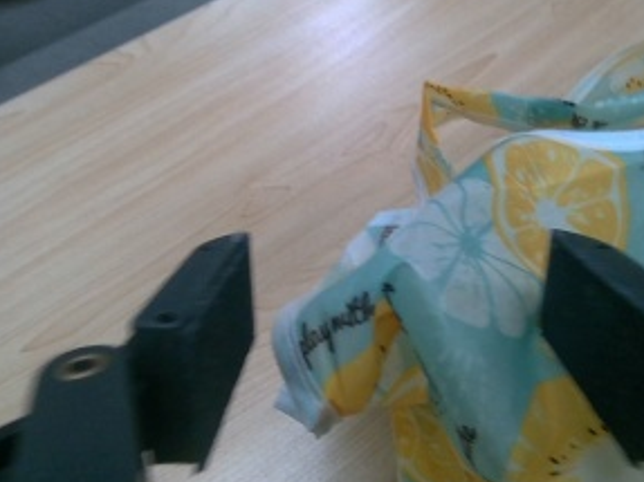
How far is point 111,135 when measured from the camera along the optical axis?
318mm

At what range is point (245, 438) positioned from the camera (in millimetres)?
215

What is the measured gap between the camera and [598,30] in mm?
324

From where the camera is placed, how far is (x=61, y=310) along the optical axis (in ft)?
0.844

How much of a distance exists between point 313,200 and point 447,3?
0.652 ft

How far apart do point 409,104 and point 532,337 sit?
0.239 metres

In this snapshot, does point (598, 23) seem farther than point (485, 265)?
Yes

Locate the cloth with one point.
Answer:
(456,272)

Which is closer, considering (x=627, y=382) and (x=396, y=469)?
(x=627, y=382)

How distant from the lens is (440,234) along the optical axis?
0.326ft

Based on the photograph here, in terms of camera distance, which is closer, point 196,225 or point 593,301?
point 593,301

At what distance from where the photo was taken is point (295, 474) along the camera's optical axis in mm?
205

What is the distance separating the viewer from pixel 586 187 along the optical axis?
10.7 cm

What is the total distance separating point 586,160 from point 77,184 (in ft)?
0.928

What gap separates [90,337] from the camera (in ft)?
0.812

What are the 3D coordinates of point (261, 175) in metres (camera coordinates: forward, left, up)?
(0.289, 0.035, 0.038)

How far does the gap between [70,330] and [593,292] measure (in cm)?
24.6

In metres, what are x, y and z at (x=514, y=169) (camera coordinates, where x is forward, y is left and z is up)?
(0.106, -0.043, 0.016)
